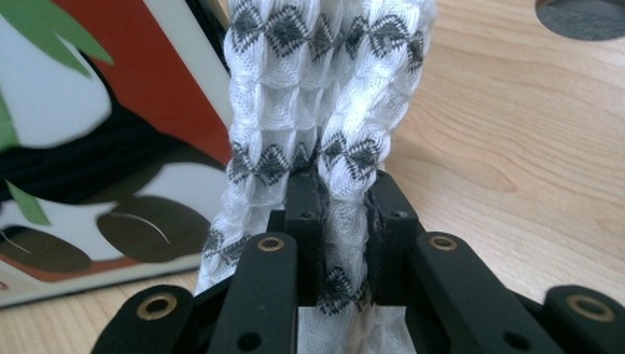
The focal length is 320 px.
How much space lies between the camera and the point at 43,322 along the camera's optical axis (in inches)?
7.26

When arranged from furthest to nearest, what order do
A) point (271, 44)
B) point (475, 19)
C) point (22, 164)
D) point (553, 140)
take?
point (475, 19) > point (553, 140) > point (22, 164) > point (271, 44)

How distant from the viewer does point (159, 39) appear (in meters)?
0.082

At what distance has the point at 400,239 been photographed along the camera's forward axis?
75mm

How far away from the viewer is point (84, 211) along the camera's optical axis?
129mm

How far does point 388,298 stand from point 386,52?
6.1 cm

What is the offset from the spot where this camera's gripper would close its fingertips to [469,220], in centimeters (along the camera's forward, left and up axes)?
(2.1, -5.7, -1.2)

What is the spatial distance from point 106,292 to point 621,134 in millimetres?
257

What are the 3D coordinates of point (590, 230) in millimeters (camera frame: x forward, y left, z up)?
(119, -104, -20)

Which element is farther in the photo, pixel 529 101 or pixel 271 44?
pixel 529 101

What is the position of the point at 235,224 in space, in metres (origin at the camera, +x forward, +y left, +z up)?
(0.094, 0.022, -0.014)

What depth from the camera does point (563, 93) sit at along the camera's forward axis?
0.141 m

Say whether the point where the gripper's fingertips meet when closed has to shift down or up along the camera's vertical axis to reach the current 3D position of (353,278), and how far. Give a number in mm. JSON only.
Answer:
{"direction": "down", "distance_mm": 20}

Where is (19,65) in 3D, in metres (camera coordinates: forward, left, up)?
(0.086, 0.079, 0.030)

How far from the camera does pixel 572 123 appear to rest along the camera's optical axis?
0.442 feet

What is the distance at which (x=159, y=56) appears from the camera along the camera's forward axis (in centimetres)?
8.5

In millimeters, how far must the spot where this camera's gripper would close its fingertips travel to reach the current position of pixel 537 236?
81

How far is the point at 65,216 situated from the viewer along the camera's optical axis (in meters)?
0.131

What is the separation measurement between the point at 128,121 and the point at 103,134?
0.011m

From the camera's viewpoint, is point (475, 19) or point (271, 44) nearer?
point (271, 44)

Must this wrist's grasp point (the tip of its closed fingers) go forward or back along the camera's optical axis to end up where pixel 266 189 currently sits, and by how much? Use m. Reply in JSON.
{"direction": "back", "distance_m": 0.020}

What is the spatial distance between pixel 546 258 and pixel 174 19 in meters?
0.146

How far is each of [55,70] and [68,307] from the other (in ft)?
0.517

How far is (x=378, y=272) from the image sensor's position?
80mm

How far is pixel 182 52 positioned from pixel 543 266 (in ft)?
0.467

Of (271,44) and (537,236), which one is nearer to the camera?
(271,44)

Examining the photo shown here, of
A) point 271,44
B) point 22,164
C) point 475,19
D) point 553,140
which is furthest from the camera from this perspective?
point 475,19
